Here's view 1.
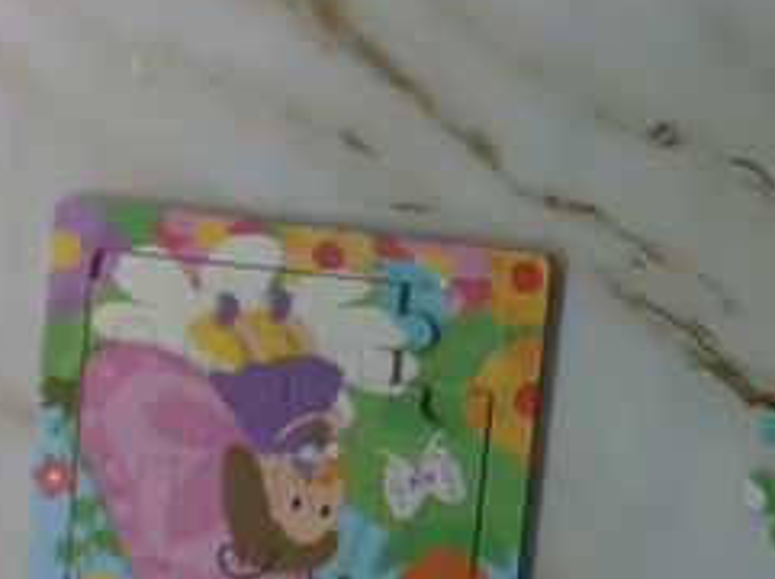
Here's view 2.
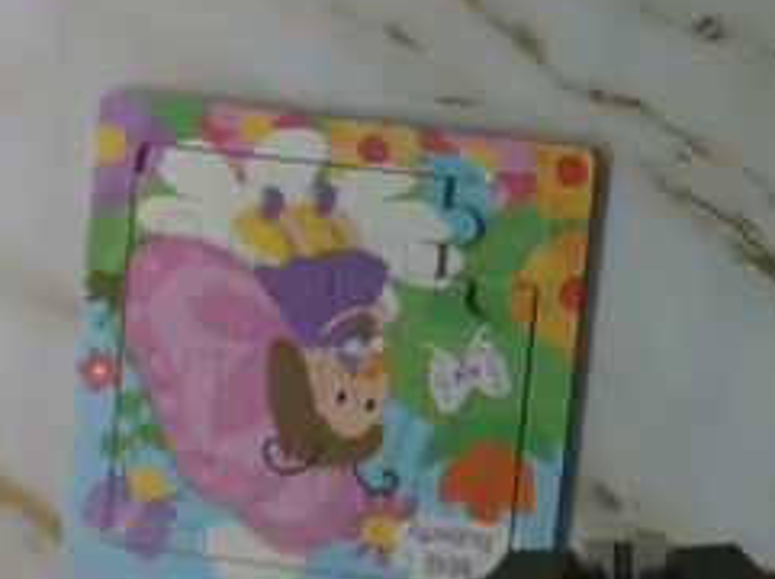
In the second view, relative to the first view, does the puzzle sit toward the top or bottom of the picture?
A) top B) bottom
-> A
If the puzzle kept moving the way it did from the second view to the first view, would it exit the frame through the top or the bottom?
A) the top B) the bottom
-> B
